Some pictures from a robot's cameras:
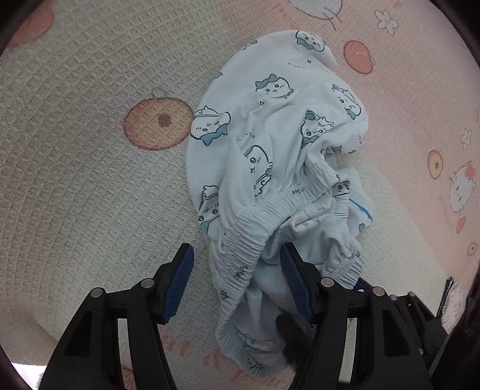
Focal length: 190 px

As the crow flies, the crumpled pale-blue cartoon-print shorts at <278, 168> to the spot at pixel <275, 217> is 3.5 cm.
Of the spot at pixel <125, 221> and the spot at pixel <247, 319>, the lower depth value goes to the spot at pixel <247, 319>.
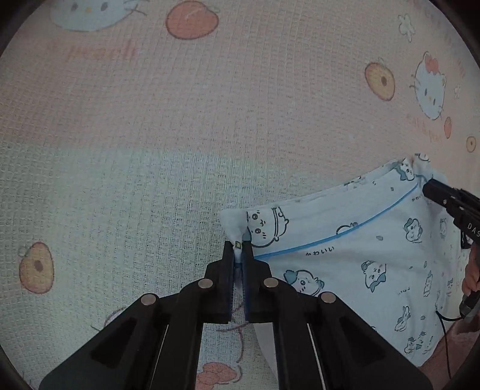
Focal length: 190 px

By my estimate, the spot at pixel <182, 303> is 6.5 cm from the camera.
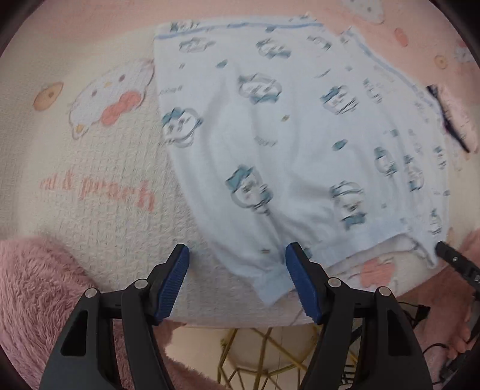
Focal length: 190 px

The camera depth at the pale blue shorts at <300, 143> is 16.0 cm.
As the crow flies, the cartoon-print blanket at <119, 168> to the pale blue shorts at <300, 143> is 18.1 cm.
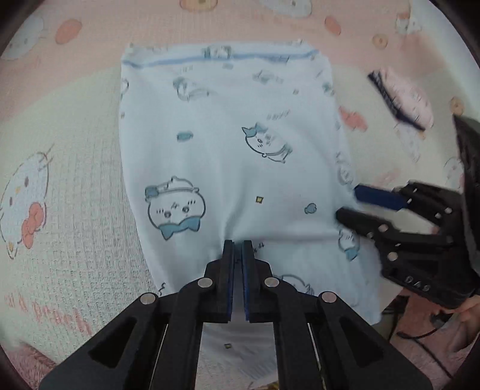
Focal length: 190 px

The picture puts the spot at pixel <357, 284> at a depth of 14.0 cm.
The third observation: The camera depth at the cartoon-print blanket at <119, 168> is 16.3 cm.
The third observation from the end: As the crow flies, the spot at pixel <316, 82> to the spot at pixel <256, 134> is 10.6 cm.
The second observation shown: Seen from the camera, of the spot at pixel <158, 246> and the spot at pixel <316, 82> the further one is the spot at pixel <316, 82>.
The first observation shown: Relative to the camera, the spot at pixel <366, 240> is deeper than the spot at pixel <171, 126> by 2.5 cm.
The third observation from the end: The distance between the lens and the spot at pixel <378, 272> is 12.0 cm.
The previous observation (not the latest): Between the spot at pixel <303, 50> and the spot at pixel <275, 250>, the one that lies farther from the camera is the spot at pixel <303, 50>.
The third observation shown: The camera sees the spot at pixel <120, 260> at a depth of 14.5 cm.
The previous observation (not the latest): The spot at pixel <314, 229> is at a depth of 14.5 cm.
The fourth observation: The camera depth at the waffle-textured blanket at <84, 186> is 12.4 cm.
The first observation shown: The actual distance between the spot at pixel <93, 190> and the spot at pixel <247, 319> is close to 15.6 cm.
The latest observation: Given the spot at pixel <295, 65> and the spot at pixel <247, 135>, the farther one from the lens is the spot at pixel <295, 65>.
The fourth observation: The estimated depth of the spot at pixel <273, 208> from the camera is 14.1 cm.
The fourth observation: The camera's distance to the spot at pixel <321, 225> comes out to 14.5 cm.
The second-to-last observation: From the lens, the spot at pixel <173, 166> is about 16.1 cm away.
